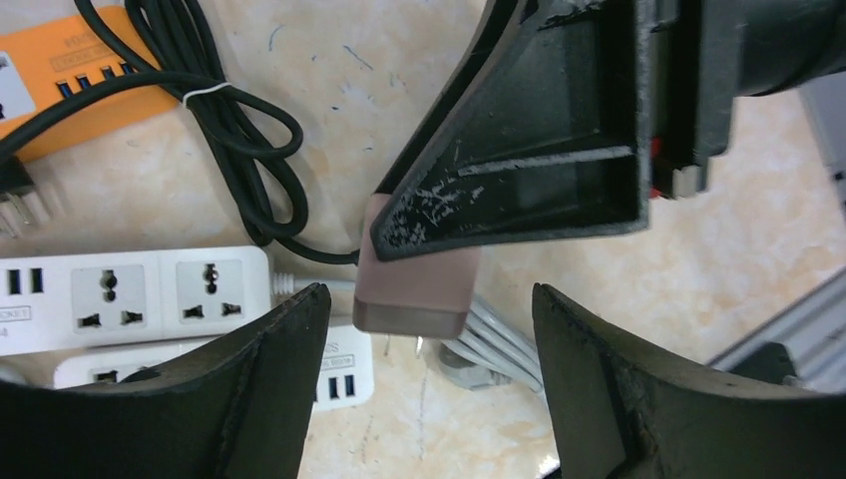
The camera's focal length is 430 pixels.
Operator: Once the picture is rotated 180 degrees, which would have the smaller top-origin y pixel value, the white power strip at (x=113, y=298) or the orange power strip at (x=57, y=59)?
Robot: The white power strip
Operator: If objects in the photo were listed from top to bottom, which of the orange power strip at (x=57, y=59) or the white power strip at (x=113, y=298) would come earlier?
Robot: The orange power strip
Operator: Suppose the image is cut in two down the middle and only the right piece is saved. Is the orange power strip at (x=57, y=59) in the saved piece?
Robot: No
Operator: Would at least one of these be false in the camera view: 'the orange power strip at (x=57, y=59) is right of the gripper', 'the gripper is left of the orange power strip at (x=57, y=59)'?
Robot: Yes
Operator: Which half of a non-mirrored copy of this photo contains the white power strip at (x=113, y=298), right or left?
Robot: Left
